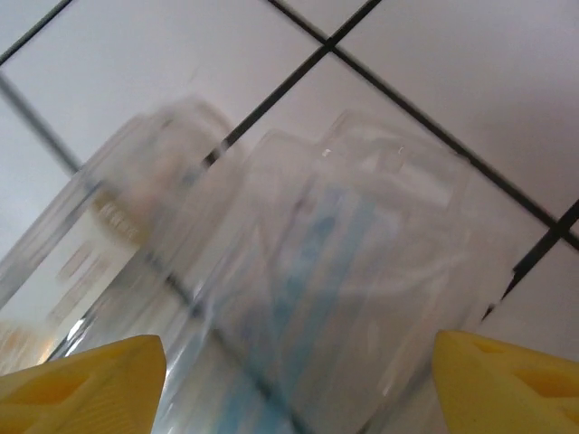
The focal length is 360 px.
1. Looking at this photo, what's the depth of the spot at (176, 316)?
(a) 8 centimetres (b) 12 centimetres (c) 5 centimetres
b
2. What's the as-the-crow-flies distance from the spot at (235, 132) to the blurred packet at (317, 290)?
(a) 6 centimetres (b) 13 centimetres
a
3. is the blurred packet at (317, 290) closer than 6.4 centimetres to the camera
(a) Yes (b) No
b
